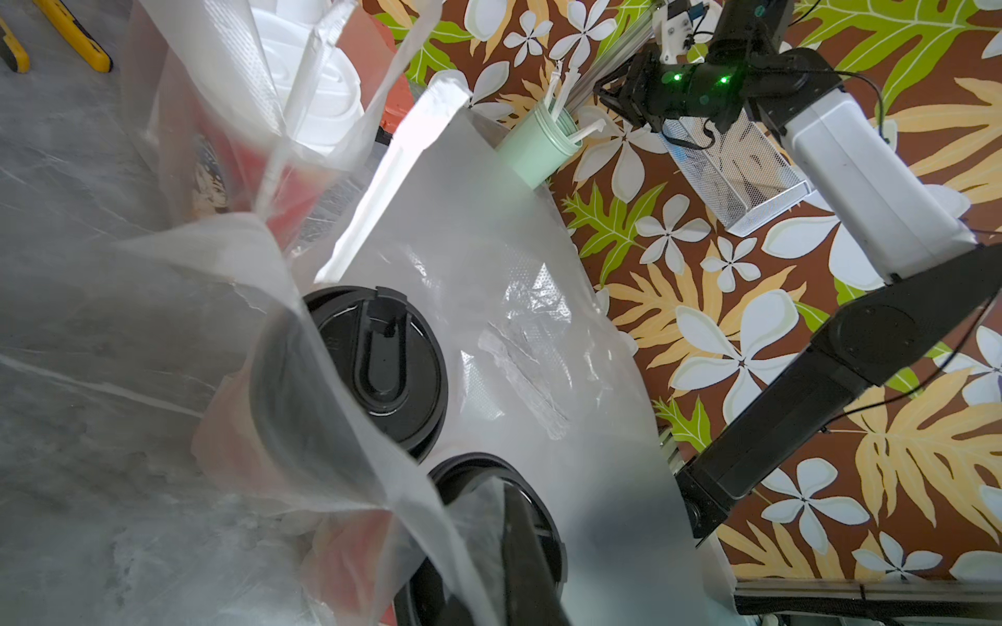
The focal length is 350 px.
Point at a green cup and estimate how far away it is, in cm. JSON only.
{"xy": [537, 148], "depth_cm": 59.7}
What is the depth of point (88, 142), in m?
0.265
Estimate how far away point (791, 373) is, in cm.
35.4
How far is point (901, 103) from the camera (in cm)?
51.2
